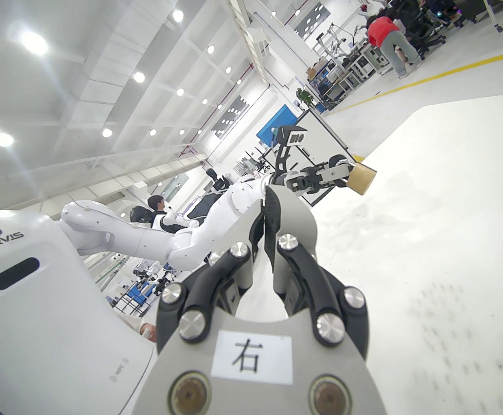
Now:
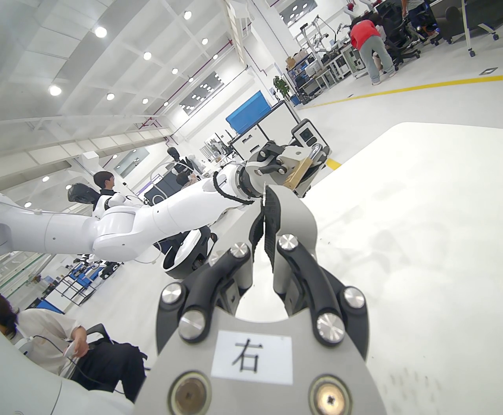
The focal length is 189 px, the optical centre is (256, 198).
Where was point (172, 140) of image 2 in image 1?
[208, 163]
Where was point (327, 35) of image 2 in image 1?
[344, 39]
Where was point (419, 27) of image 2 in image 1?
[439, 13]
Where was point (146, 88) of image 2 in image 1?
[182, 120]
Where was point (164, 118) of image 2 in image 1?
[199, 145]
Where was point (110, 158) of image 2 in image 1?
[156, 186]
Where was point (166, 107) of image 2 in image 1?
[200, 135]
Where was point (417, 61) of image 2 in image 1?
[443, 47]
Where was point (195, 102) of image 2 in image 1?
[224, 126]
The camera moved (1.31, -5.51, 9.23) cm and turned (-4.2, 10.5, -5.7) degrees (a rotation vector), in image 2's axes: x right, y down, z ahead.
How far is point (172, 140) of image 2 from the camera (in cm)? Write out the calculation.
Same point in image 1: (208, 163)
Lens distortion: small
Corrected for the turn = (208, 163) rotated by (4.2, -10.5, 5.7) degrees = (173, 139)
Parallax in x = 173 - 172 = 1 px, too small to triangulate
Depth ≈ 604.4 cm
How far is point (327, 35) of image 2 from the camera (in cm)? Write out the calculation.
Same point in image 1: (344, 39)
Lens distortion: too large to triangulate
Depth ≈ 518.6 cm
